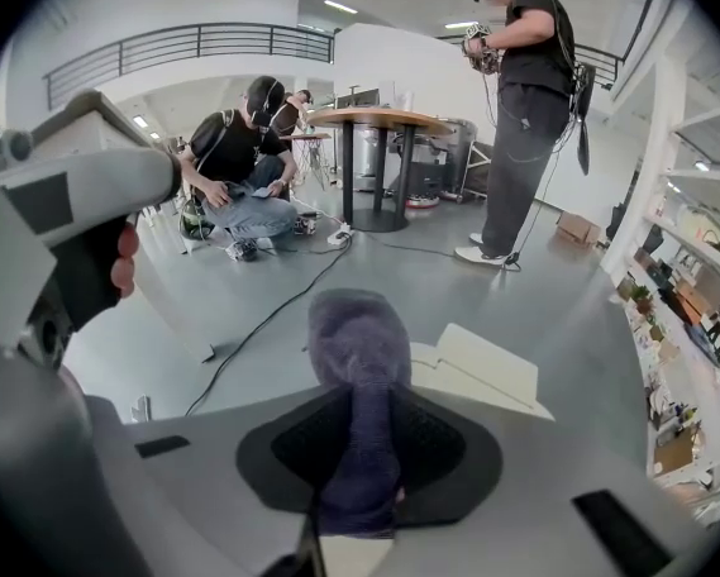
> Quick one: depth of the purple cloth at (358,339), in meters? Digits only.
0.112
> Depth estimate for the spot at (446,338), please. I need it in meters. Digits only.
0.164
> From where this photo was taken, how far away is the spot at (529,378), in meters? Digits only.
0.126
> how far past the spot at (256,209) is the spot at (473,238), depth-wise
I need it in meters. Digits only.
0.393
> Guess how far the spot at (524,292) is from the lens. I need it in meters. Digits only.
0.830
